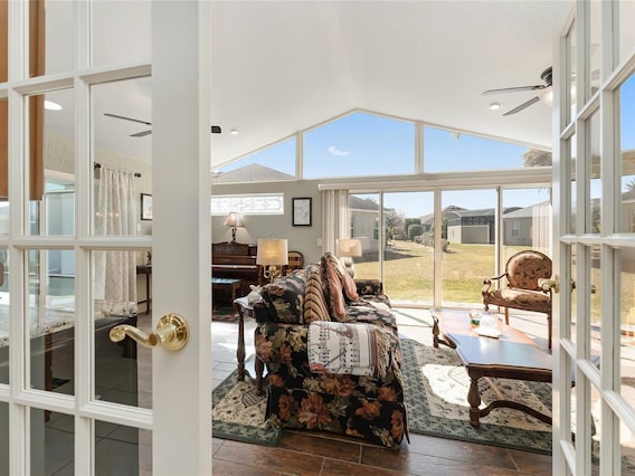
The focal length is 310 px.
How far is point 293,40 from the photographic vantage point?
3031 mm

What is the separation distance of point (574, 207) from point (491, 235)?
174 inches

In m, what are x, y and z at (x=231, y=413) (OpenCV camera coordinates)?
(-0.57, 1.17, 2.06)

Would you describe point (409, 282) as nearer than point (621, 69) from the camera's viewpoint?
No

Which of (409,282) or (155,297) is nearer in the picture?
(155,297)

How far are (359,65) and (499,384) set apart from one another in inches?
138

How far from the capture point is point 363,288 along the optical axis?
377 cm

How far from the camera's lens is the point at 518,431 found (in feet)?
6.33

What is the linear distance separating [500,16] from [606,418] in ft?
9.58

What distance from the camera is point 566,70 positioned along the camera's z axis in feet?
3.20

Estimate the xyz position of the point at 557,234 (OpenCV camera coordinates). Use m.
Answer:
(0.75, -0.01, 1.00)

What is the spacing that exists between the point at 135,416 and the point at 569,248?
1.19 metres

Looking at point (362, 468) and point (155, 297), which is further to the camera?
point (362, 468)

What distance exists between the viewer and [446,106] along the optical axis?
165 inches

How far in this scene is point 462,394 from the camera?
2.35m

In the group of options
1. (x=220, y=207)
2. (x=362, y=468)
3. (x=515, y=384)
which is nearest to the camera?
(x=362, y=468)

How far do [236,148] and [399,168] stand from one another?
8.92 feet

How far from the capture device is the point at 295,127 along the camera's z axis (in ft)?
16.8

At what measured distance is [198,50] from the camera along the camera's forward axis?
0.55 metres

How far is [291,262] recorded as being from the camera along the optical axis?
206 inches

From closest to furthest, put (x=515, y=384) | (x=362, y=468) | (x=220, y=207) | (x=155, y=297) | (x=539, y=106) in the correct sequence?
(x=155, y=297) → (x=362, y=468) → (x=515, y=384) → (x=539, y=106) → (x=220, y=207)

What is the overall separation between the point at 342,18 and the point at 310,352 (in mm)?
2870

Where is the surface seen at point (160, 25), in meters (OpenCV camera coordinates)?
(-0.29, -0.39, 0.56)
